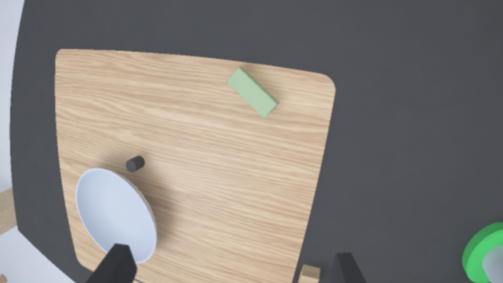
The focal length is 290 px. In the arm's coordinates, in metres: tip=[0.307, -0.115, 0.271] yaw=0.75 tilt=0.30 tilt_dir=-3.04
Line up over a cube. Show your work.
Cube: pixel (309, 278)
Where the gripper would land: (300, 130)
Gap right in the picture ≈ 0.027 m
Gap up in the picture ≈ -0.185 m
Picture right, in the arm's axes = (cos(yaw), sin(yaw)) = (cos(0.75), sin(0.75)) = (0.732, 0.682)
Picture up, in the arm's axes = (-sin(yaw), cos(yaw)) = (-0.682, 0.732)
Move = gap right * picture right + gap up * picture up = 0.027 * (0.732, 0.682) + (-0.185) * (-0.682, 0.732) = (0.146, -0.117) m
Target = tip + move = (0.307, -0.115) + (0.146, -0.117) = (0.453, -0.232) m
Length of the move = sqrt(0.146^2 + (-0.117)^2) = 0.187 m
Lined up to begin with (within 0.02 m)? 0.187 >= 0.02, so no
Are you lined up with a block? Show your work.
Block: pixel (252, 91)
Where the gripper would land: (300, 130)
Gap right in the picture ≈ -0.050 m
Gap up in the picture ≈ 0.041 m
Picture right, in the arm's axes = (cos(yaw), sin(yaw)) = (cos(0.75), sin(0.75)) = (0.732, 0.682)
Picture up, in the arm's axes = (-sin(yaw), cos(yaw)) = (-0.682, 0.732)
Move = gap right * picture right + gap up * picture up = -0.050 * (0.732, 0.682) + 0.041 * (-0.682, 0.732) = (-0.065, -0.004) m
Target = tip + move = (0.307, -0.115) + (-0.065, -0.004) = (0.242, -0.119) m
Length of the move = sqrt((-0.065)^2 + (-0.004)^2) = 0.065 m
Lined up (within 0.02 m)? 0.065 >= 0.02, so no
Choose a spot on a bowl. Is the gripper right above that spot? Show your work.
Bowl: pixel (115, 212)
Where the gripper would land: (300, 130)
Gap right in the picture ≈ -0.280 m
Gap up in the picture ≈ -0.153 m
Picture right, in the arm's axes = (cos(yaw), sin(yaw)) = (cos(0.75), sin(0.75)) = (0.732, 0.682)
Picture up, in the arm's axes = (-sin(yaw), cos(yaw)) = (-0.682, 0.732)
Move = gap right * picture right + gap up * picture up = -0.280 * (0.732, 0.682) + (-0.153) * (-0.682, 0.732) = (-0.101, -0.303) m
Target = tip + move = (0.307, -0.115) + (-0.101, -0.303) = (0.206, -0.418) m
Length of the move = sqrt((-0.101)^2 + (-0.303)^2) = 0.319 m
Lined up (within 0.02 m)? 0.319 >= 0.02, so no
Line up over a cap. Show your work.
Cap: pixel (135, 164)
Where the gripper would land: (300, 130)
Gap right in the picture ≈ -0.210 m
Gap up in the picture ≈ -0.056 m
Picture right, in the arm's axes = (cos(yaw), sin(yaw)) = (cos(0.75), sin(0.75)) = (0.732, 0.682)
Picture up, in the arm's axes = (-sin(yaw), cos(yaw)) = (-0.682, 0.732)
Move = gap right * picture right + gap up * picture up = -0.210 * (0.732, 0.682) + (-0.056) * (-0.682, 0.732) = (-0.116, -0.184) m
Target = tip + move = (0.307, -0.115) + (-0.116, -0.184) = (0.191, -0.299) m
Length of the move = sqrt((-0.116)^2 + (-0.184)^2) = 0.218 m
Lined up to begin with (within 0.02 m)? 0.218 >= 0.02, so no
